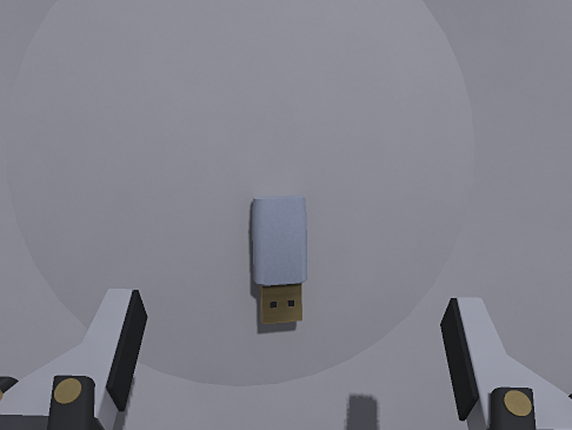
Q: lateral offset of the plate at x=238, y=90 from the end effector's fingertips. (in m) left: 0.017 m
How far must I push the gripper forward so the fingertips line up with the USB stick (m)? 0.030 m
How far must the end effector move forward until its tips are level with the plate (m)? 0.064 m
